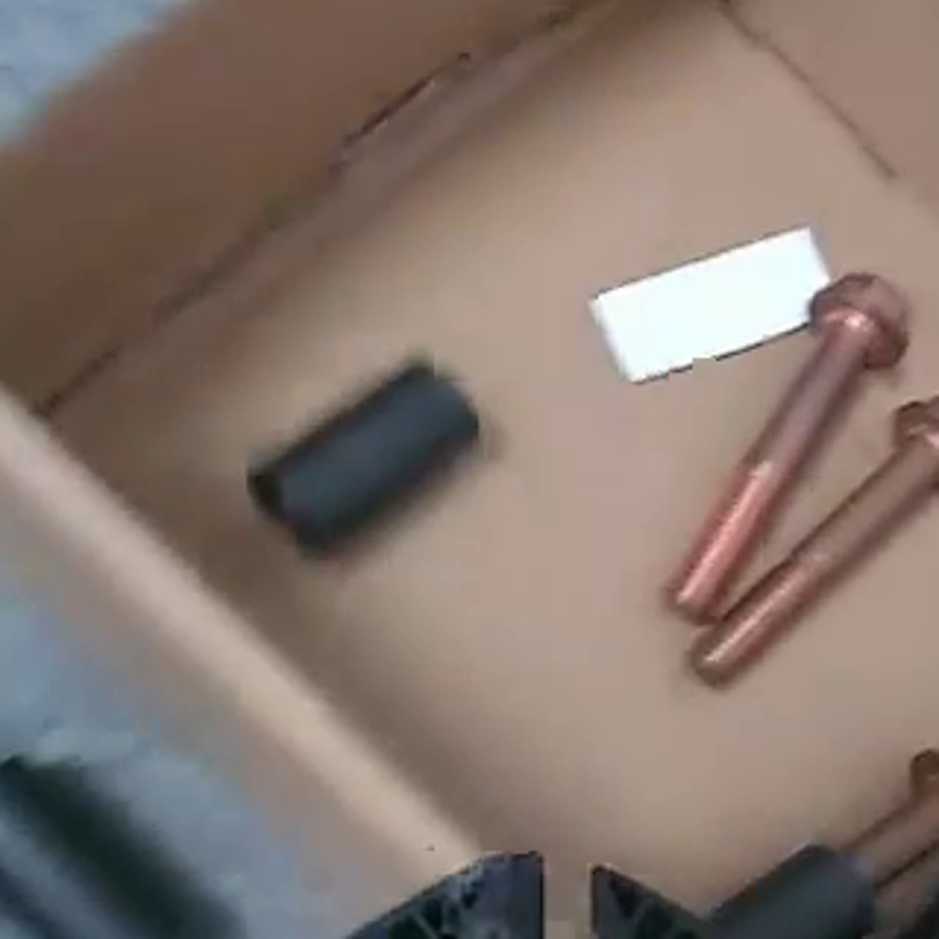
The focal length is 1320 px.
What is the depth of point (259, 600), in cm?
20.9
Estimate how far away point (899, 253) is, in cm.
26.9
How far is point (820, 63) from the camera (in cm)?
25.9
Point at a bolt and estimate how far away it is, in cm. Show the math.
Location: (861, 312)
Endpoints: (713, 617), (881, 281)
Apparent size = √((881 − 713)² + (617 − 281)²) = 376 px
Real size ≈ 7.0 cm
Distance = focal length × real size ÷ apparent size = 1320 × 7.0 ÷ 376 = 24.6 cm
